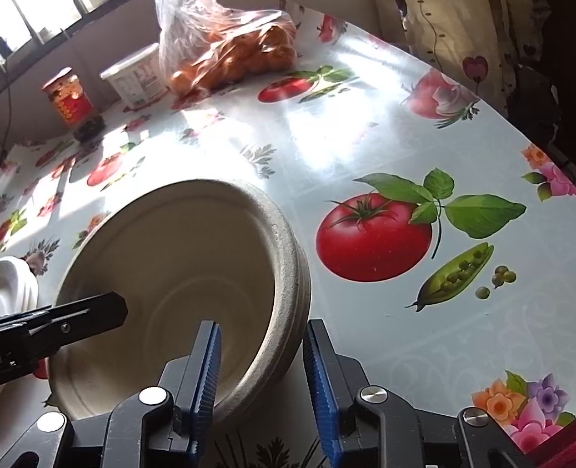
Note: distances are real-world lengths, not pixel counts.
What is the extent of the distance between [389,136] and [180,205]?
0.573 feet

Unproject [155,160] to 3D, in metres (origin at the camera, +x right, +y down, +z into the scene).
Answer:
(-0.148, -0.083, 0.357)

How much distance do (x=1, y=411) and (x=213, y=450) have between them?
0.21 metres

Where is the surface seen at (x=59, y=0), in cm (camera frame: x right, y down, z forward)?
(-51.5, -55.8, 52.1)

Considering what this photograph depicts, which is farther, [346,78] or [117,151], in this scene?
[117,151]

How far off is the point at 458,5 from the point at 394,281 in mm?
460

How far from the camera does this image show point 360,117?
28.8 centimetres

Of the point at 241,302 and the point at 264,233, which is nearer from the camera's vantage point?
the point at 264,233

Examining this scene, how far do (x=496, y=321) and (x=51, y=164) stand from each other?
703 mm

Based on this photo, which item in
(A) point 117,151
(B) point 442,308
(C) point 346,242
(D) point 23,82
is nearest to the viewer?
(B) point 442,308

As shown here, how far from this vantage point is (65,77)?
1.486 feet

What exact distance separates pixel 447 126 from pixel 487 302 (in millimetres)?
158

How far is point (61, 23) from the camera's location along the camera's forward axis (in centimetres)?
55.9

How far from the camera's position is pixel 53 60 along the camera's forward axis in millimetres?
591

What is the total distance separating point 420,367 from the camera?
0.14 meters

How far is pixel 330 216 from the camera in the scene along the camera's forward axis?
21.7 cm

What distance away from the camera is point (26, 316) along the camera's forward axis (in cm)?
11.5

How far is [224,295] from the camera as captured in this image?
173 mm

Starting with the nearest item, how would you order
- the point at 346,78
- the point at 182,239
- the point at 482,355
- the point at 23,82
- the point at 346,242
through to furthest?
the point at 482,355 → the point at 182,239 → the point at 346,242 → the point at 346,78 → the point at 23,82

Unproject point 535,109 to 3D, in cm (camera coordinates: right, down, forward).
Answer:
(48.5, -24.0, 50.1)

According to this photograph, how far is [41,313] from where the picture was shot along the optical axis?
117 mm

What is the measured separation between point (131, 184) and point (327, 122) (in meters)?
0.21
